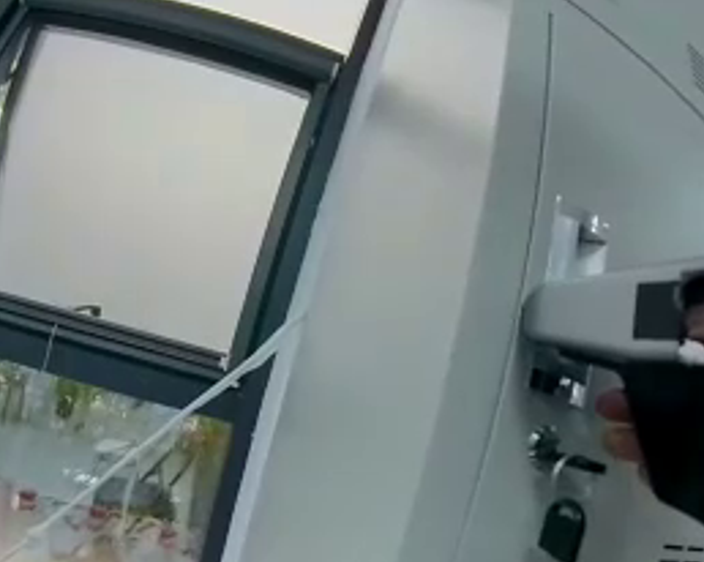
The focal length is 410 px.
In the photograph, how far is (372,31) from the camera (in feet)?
3.526

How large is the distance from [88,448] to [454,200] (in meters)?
1.001

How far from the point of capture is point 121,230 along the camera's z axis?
94.2 cm

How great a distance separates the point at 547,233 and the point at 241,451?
73.1cm

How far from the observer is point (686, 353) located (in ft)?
0.367

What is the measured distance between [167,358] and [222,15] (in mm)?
871

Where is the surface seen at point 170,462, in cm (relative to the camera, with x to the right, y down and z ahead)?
(-44.3, 43.0, 87.6)

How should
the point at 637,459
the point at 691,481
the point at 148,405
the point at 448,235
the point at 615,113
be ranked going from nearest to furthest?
1. the point at 691,481
2. the point at 637,459
3. the point at 448,235
4. the point at 615,113
5. the point at 148,405

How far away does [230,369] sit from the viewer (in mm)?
804

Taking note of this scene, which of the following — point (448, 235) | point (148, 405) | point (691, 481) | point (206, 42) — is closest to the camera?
point (691, 481)

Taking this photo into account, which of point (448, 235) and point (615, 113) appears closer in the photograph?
point (448, 235)

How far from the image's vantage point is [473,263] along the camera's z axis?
0.193 metres

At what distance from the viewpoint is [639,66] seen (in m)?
0.287

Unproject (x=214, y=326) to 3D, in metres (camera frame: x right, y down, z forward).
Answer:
(-0.333, 0.103, 0.959)

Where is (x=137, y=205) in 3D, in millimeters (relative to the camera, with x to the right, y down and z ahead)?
(-522, -201, 958)

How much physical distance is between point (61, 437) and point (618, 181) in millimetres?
1119

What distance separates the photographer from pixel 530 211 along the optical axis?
21.1 cm

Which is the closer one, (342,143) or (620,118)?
(620,118)

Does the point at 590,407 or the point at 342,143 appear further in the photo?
the point at 342,143

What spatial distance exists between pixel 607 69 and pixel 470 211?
18.1 cm

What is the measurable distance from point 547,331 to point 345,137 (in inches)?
32.73

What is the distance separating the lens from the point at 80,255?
91.2cm

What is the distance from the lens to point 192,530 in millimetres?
853
